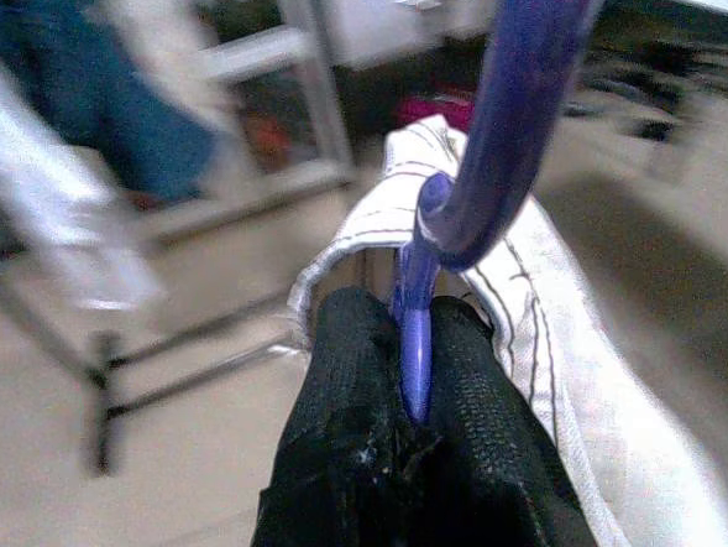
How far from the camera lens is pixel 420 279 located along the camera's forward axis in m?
0.074

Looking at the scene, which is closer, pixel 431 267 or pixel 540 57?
pixel 540 57

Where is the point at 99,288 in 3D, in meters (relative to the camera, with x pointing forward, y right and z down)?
(0.862, -0.459, 0.027)

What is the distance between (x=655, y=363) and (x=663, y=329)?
0.240 feet

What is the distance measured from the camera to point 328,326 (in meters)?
0.077

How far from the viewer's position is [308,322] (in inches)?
4.72

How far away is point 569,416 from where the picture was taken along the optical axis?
10.0cm

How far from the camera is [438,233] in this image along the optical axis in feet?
0.195

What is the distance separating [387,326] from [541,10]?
46 mm

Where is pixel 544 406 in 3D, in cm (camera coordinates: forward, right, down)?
(9.8, 3.5, 2.6)

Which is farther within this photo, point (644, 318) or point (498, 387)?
point (644, 318)

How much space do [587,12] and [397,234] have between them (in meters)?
0.055

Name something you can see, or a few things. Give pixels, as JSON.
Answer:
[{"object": "purple hanger", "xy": [504, 133]}]

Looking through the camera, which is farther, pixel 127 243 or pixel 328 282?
pixel 127 243

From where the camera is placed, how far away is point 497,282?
3.73 inches

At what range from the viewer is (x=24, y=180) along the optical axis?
68.2 cm

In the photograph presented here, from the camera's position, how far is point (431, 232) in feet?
0.197
